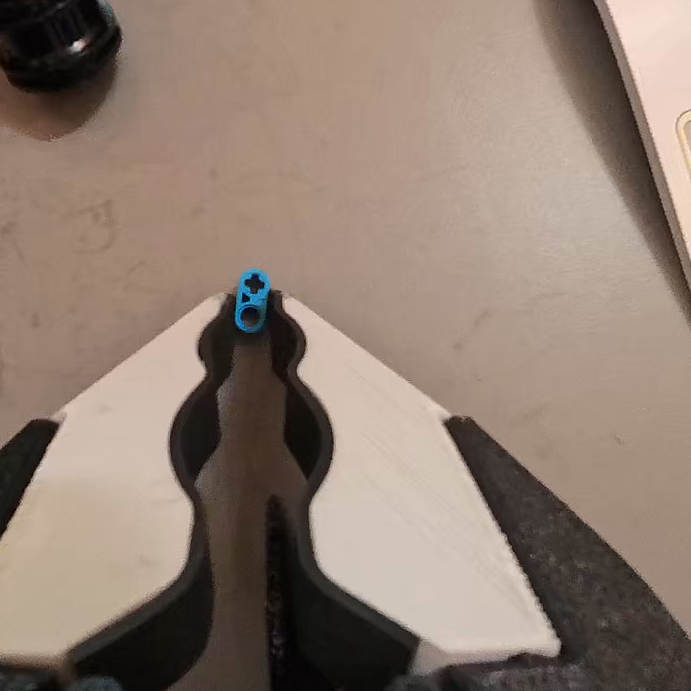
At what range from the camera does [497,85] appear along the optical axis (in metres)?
0.162

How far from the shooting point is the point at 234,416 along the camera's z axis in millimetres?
153

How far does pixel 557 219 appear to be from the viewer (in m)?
0.161

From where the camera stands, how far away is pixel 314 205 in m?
0.157

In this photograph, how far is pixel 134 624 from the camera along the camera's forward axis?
6.3 centimetres

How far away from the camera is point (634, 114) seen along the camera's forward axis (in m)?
0.155

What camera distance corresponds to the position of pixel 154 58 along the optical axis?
0.509 ft

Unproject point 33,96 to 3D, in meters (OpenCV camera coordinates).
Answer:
(-0.083, -0.065, 0.152)

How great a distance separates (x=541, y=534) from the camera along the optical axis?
79mm

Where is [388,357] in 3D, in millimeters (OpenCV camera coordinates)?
(9, 3, 157)

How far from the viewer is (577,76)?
0.535ft

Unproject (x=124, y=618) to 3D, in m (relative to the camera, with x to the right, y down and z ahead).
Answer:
(-0.024, 0.029, 0.063)
